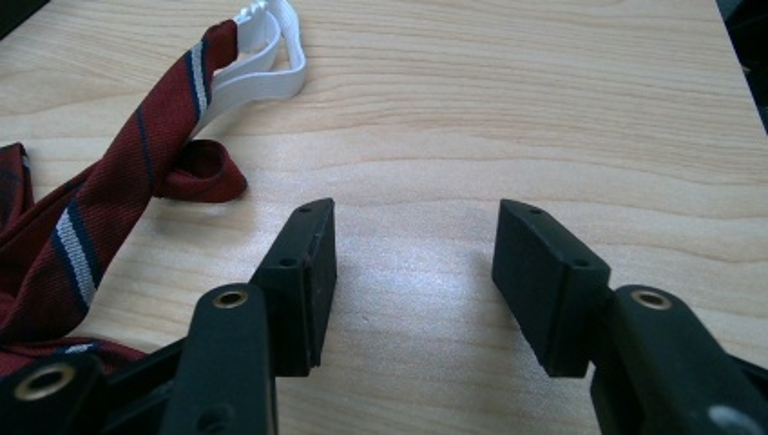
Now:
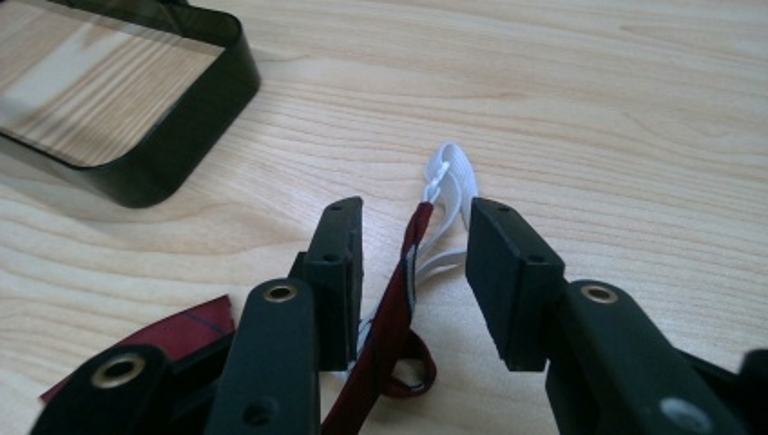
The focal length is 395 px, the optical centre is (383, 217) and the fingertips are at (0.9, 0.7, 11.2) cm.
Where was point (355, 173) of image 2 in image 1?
[185, 36]
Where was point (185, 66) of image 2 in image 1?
out of view
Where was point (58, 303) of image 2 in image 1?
out of view
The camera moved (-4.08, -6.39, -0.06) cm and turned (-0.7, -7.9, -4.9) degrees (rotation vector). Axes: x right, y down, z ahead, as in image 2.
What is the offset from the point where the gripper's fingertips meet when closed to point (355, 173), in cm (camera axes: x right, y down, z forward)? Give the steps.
Match in image 1: (185, 36)
Lens distortion: small
With the camera's turn undone = (185, 36) rotated by (0.7, 7.9, 4.9) degrees = (263, 27)
Shift in y = 27 - 173 = -146 px
Pixels from centre = 27 - 217 = -190 px
Depth = (focal length * move down - pixels from centre * move ahead) / shift = (395 * (-6.39) - (-190) * (-0.06)) / (-146) = (-2524.05 - 11.4) / (-146) = -2535.45 / (-146) = 17.4 cm
Right of the camera = (x - centre x) * depth / focal length = (355 - 383) * 17.4 / 395 = -1.2 cm
Down from the camera = (y - centre y) * depth / focal length = (173 - 217) * 17.4 / 395 = -1.9 cm
Offset = (right, down, depth) - fingertips = (-1.2, -1.9, 17.4) - (0.9, 0.7, 11.2) = (-2.1, -2.6, 6.2) cm
Between the fingers? no
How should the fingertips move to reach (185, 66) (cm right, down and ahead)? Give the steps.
Match in image 1: out of view, so can't triangulate
Depth by eye ≈ 20.4 cm
Right of the camera = (x - centre x) * depth / focal length = (185 - 383) * 20.4 / 395 = -10.2 cm
Down from the camera = (y - centre y) * depth / focal length = (66 - 217) * 20.4 / 395 = -7.8 cm
Offset = (right, down, depth) - fingertips = (-10.2, -7.8, 20.4) - (0.9, 0.7, 11.2) = (-11.1, -8.5, 9.2) cm
Between the fingers? no
